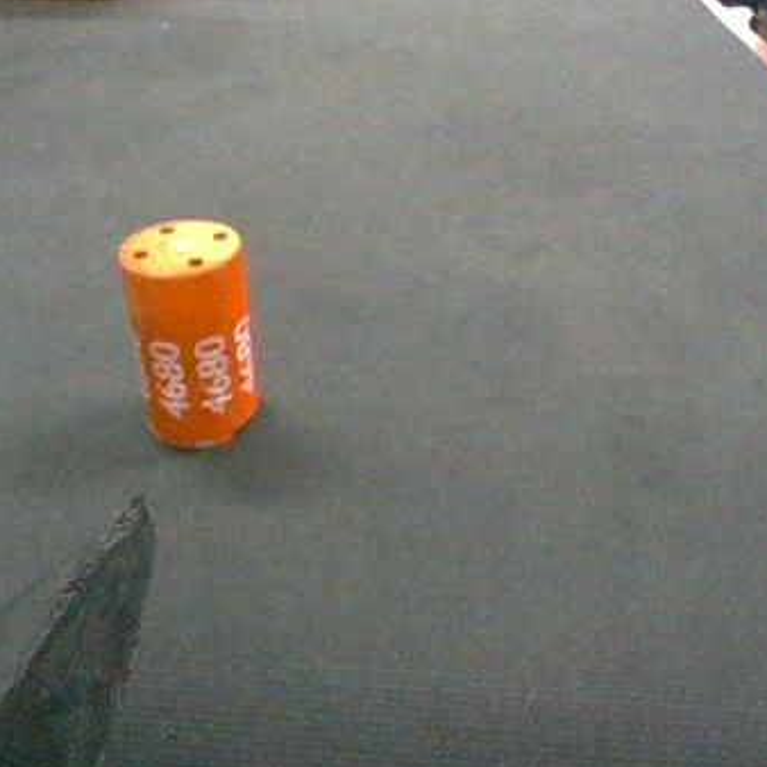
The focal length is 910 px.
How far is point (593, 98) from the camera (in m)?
0.823
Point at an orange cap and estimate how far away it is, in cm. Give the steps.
Pixel: (187, 336)
Opposite edges: (178, 222), (200, 448)
Apparent size = √((200 - 178)² + (448 - 222)²) = 227 px
Real size ≈ 9.0 cm
Depth = focal length · real size / apparent size = 910 · 9.0 / 227 = 36.1 cm
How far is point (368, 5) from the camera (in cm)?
116.2
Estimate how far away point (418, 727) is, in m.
0.270
